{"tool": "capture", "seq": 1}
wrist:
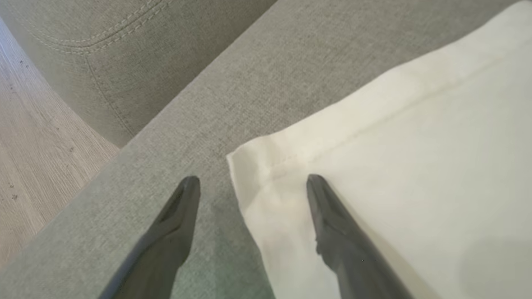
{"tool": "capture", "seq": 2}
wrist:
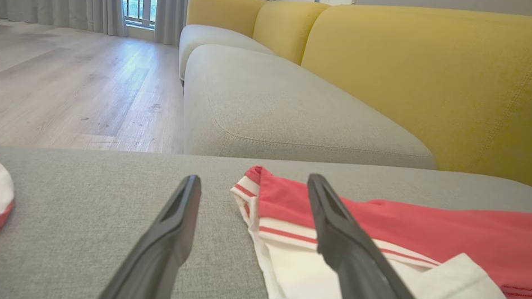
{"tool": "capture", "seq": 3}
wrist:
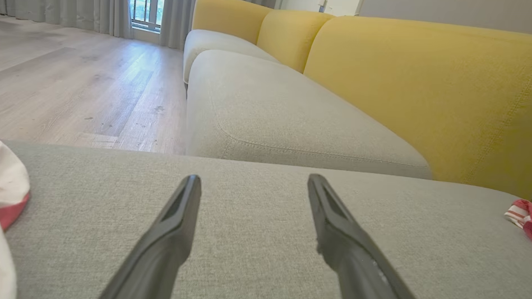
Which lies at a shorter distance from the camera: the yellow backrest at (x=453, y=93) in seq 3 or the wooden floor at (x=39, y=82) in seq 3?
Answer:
The yellow backrest
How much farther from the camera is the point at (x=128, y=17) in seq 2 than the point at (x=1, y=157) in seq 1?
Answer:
253.3 centimeters
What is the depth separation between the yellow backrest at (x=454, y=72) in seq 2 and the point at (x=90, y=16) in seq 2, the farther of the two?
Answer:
219.2 centimeters
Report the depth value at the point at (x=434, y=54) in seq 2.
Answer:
76.2 centimeters
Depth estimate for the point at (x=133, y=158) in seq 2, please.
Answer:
28.4 centimeters
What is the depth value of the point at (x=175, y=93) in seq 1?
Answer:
25.1 centimeters
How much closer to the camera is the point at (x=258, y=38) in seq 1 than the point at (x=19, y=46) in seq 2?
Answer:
169.0 centimeters
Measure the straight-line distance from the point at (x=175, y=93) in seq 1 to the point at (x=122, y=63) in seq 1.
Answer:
5.0 centimeters
